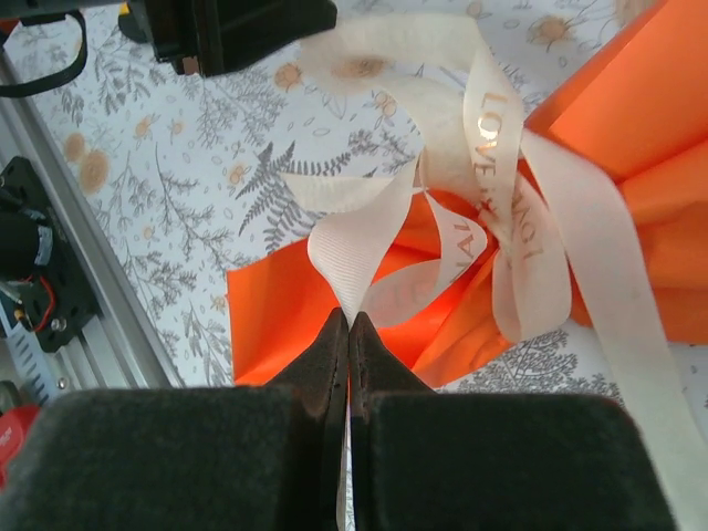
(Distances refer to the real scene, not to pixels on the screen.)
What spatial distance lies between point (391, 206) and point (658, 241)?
0.345 ft

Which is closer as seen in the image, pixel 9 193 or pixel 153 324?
pixel 153 324

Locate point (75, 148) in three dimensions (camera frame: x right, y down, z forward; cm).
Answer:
(-26.6, -10.9, 40.8)

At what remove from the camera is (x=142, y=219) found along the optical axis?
36.1cm

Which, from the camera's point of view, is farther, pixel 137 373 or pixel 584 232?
pixel 137 373

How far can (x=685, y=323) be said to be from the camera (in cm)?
18.4

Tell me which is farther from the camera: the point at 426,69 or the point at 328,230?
the point at 426,69

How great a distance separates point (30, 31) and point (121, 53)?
0.16 metres

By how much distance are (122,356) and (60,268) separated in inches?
4.15

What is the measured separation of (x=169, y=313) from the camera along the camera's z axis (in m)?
0.34

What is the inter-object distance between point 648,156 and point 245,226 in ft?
0.81

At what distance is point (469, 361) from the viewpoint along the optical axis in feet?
0.70

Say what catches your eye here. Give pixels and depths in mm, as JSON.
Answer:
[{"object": "orange paper", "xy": [620, 100], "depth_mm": 163}, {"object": "ribbon", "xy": [499, 145], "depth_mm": 169}]

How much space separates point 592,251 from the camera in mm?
179

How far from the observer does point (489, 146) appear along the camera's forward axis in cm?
17.0

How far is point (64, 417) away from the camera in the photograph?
0.03 meters

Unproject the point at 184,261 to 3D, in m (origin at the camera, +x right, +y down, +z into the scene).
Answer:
(-0.134, -0.002, 0.337)

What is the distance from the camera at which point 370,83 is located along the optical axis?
0.28m
